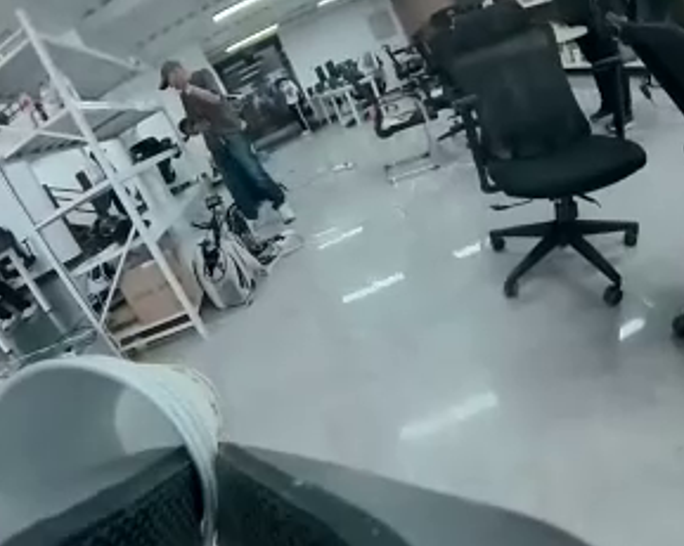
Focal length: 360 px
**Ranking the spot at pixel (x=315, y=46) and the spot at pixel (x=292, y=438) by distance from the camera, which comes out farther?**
the spot at pixel (x=315, y=46)

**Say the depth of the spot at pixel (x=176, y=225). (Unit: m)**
2.02 m

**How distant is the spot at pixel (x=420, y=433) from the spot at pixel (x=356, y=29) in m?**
6.42 m

